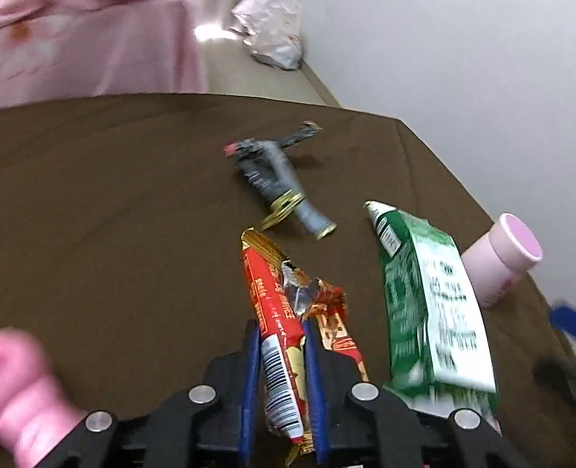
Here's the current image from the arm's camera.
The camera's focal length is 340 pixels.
Question: How far does the camera sit from the point at column 211, row 39 (inches)? Format: JSON
Answer: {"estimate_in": 67.0}

Question: Tell me how far it is between the point at column 99, row 242 and the point at column 441, row 217. Use inches. Format: JSON
Answer: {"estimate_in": 11.8}

Question: Of the two, the point at column 99, row 242 and the point at column 528, row 152, which one is farther back? Format: JSON
Answer: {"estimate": "point at column 528, row 152"}

Question: In this picture, how far from the camera is the point at column 524, row 209 (inches)? Format: JSON
Answer: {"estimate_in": 25.6}

